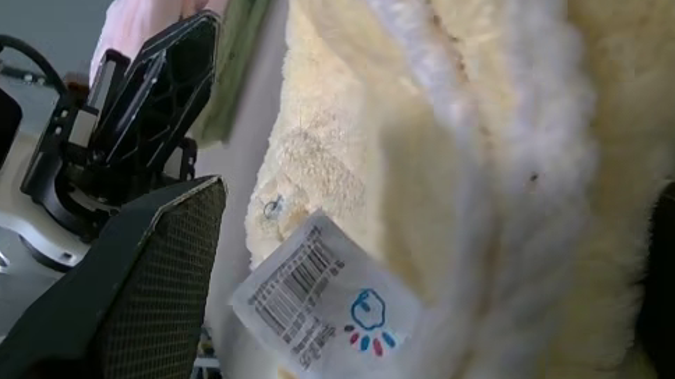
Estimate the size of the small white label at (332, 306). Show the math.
Physical span ≈ 1.9 cm
Edge pixels: (280, 358), (377, 264)
Span in the image = sqrt((377 - 280)^2 + (358 - 264)^2) = 135 px
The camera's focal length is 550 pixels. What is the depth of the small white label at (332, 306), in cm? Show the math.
Depth = focal length * physical span / span in the image = 550 * 1.9 / 135 = 7.7 cm
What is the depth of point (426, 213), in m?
0.074
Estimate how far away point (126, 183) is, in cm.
21.6
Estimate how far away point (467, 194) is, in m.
0.070
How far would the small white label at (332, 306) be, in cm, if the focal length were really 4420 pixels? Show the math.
Depth = focal length * physical span / span in the image = 4420 * 1.9 / 135 = 62.2 cm
